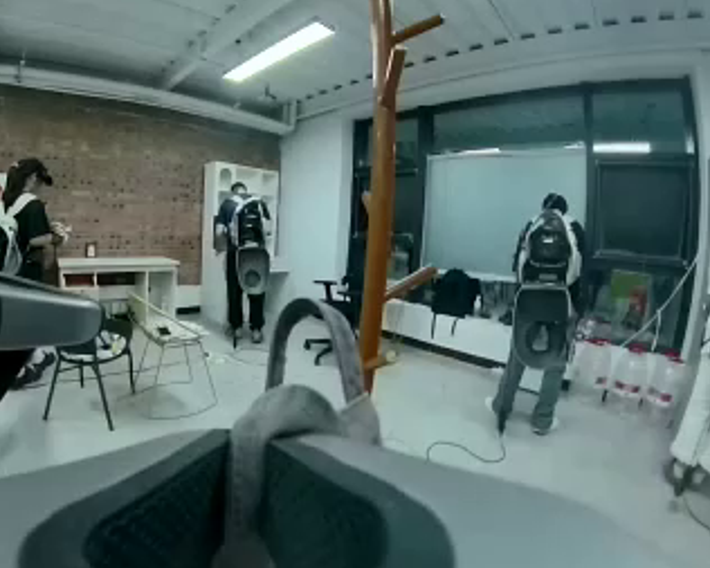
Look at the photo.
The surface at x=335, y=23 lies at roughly 2.27 m from the camera.
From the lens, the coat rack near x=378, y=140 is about 0.45 m away.
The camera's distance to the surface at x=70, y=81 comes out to 1.88 m.
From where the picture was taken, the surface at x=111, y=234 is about 2.72 m away.
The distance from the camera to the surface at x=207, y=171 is 3.34 m.
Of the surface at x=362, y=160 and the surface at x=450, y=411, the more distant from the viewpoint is the surface at x=362, y=160.
